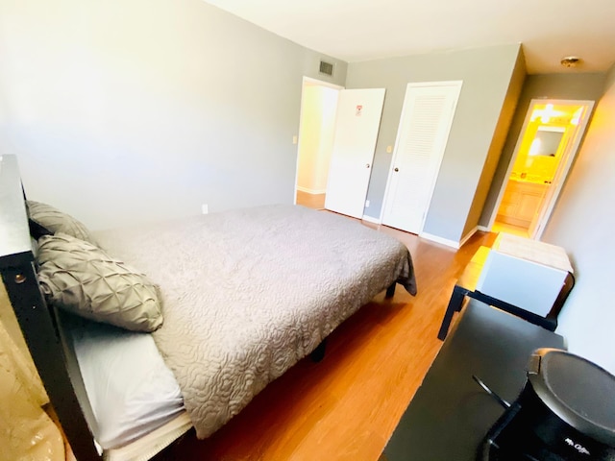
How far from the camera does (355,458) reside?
3.60ft

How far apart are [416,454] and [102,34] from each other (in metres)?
3.14

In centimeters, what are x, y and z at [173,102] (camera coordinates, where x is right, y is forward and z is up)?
(-130, 249, 125)

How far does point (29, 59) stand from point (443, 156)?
13.4 ft

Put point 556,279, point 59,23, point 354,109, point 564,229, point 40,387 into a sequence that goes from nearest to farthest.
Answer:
1. point 40,387
2. point 556,279
3. point 59,23
4. point 564,229
5. point 354,109

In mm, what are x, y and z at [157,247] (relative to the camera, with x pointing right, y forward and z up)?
(-896, 1524, -100)

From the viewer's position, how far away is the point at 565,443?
47 cm

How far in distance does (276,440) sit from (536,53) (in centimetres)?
441

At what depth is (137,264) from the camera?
1.33 meters

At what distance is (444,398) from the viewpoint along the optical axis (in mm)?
790

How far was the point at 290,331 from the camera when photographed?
108 centimetres

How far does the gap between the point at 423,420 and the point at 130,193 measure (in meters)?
2.83

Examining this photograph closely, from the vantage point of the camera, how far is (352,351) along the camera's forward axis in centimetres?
165

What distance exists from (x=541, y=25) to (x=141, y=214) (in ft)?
13.5

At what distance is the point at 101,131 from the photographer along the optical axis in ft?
7.16

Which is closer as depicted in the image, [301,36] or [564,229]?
[564,229]

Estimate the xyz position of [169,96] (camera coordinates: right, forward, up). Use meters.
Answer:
(-1.32, 2.46, 1.29)

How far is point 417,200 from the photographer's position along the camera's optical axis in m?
3.75

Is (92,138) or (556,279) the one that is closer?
(556,279)

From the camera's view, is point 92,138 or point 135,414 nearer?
point 135,414

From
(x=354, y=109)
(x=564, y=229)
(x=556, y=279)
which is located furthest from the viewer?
(x=354, y=109)

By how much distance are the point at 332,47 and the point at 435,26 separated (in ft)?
4.30

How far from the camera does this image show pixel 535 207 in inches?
182
